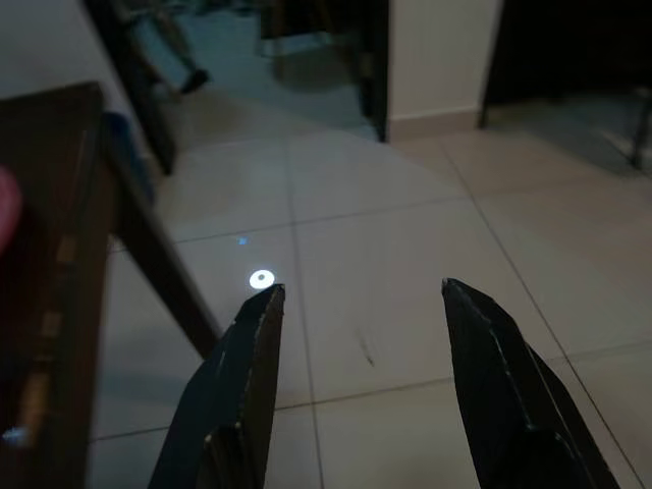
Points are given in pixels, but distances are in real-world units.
the spot at (x=2, y=204)–the spot at (x=60, y=346) distance ... 4.0 in.
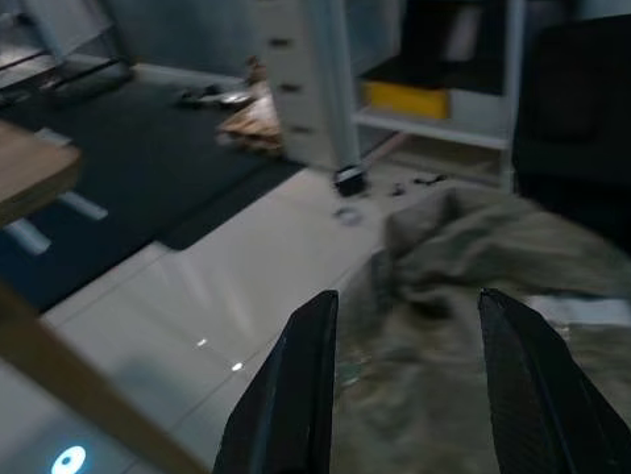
the spot at (x=540, y=319)–the spot at (x=368, y=344) distance ... 19.6 in.
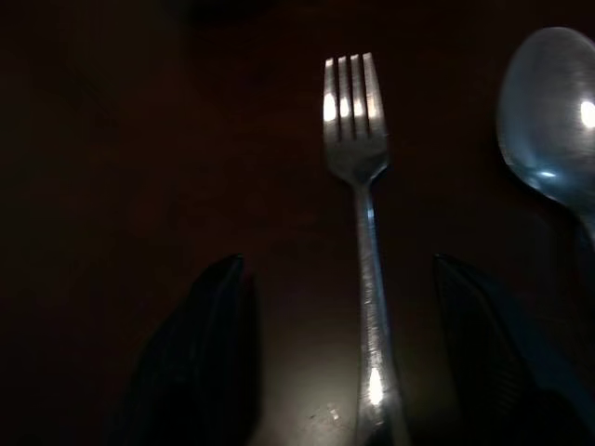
the spot at (x=481, y=177)–the spot at (x=531, y=159) distance ... 0.6 in.
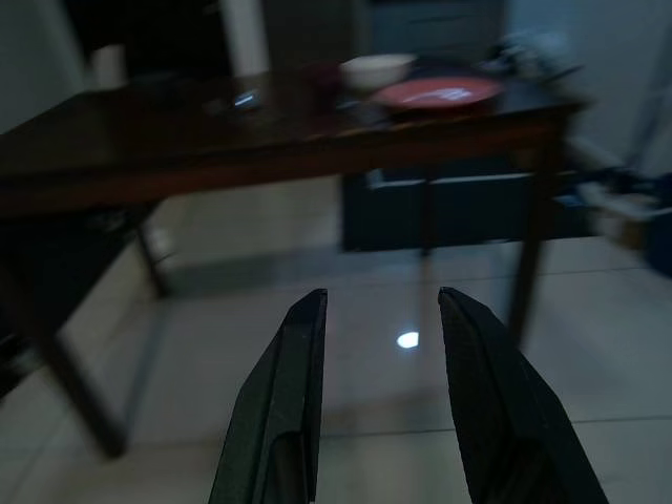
the spot at (x=494, y=428)–the spot at (x=309, y=475) distance ... 1.3 in.
